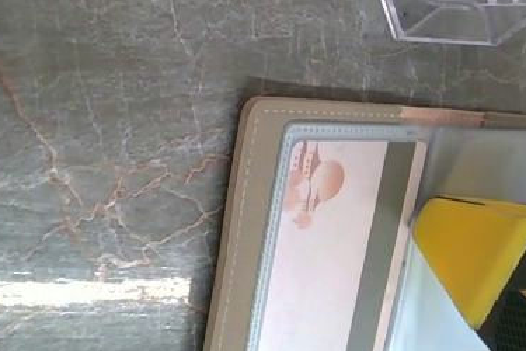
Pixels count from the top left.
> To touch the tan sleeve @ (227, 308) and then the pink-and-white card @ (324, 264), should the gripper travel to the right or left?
Right
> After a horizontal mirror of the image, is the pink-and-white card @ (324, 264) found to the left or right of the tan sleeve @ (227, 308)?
Left
